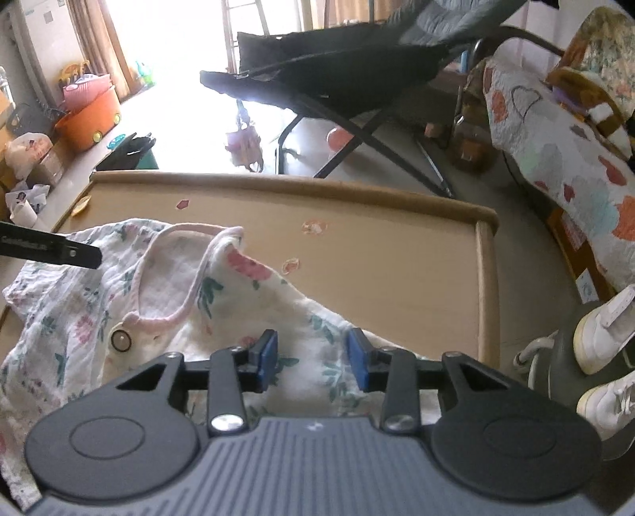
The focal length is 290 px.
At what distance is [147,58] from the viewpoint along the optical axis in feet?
6.82

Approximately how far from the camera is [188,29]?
6.209 ft

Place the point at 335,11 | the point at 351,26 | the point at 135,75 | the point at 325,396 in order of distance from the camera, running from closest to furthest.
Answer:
the point at 325,396
the point at 351,26
the point at 335,11
the point at 135,75

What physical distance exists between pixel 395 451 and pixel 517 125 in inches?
35.06

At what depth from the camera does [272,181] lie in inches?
9.78

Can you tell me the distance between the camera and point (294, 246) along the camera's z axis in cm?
21.2

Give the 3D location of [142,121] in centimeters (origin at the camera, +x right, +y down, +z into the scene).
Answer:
(-117.4, -99.4, 161.0)

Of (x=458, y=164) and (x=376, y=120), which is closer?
(x=376, y=120)

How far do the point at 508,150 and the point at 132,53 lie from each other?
3.17 meters

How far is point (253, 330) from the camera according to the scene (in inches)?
5.77

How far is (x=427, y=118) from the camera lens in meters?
1.03

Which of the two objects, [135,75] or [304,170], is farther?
[135,75]

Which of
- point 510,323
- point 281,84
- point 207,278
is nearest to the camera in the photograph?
point 207,278

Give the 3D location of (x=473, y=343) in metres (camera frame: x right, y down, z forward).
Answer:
(0.096, 0.046, 0.155)

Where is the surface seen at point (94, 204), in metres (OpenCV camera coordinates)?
(-0.267, -0.075, 0.284)

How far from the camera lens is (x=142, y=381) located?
68 mm

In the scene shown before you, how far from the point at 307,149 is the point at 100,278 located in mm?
984

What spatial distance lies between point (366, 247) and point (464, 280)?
7.2cm

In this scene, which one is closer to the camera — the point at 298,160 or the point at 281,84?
the point at 281,84

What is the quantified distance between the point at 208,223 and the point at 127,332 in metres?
0.11

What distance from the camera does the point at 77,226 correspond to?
0.27m

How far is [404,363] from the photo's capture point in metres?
0.08

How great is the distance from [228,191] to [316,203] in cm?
8.5
